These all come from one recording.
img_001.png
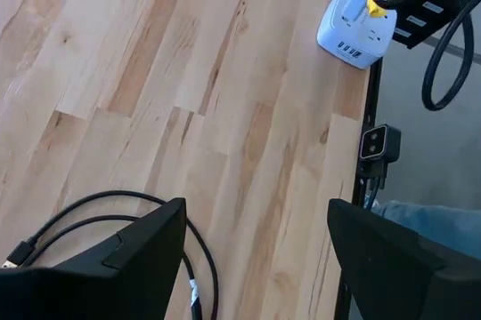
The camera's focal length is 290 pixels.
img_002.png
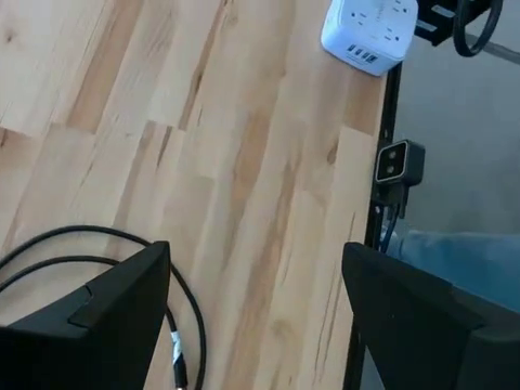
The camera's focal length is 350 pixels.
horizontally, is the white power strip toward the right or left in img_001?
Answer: right
